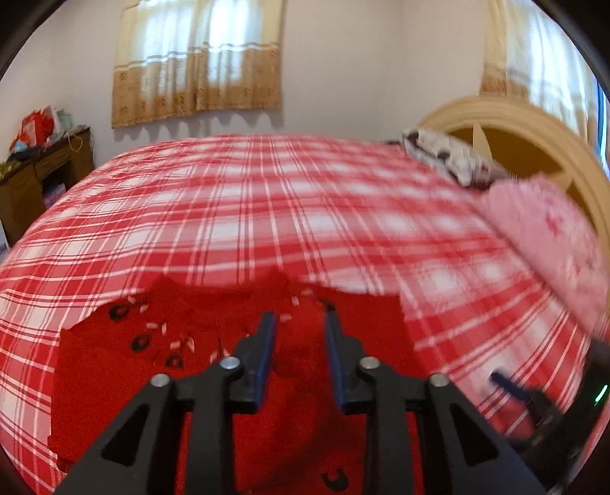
Which is nearest the camera out of the spot at pixel (239, 208) and the spot at pixel (206, 232)?
(A) the spot at pixel (239, 208)
(B) the spot at pixel (206, 232)
(B)

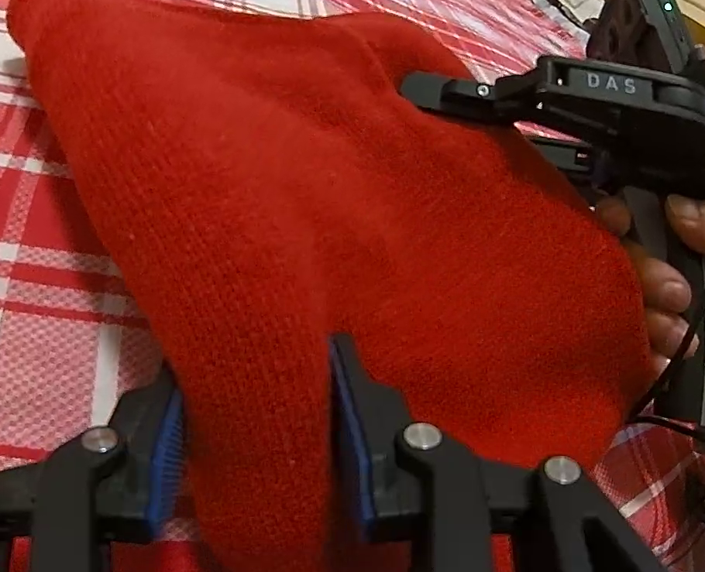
Which is nearest the camera out of the spot at pixel (255, 196) and the spot at pixel (342, 79)?
(A) the spot at pixel (255, 196)
(B) the spot at pixel (342, 79)
(A)

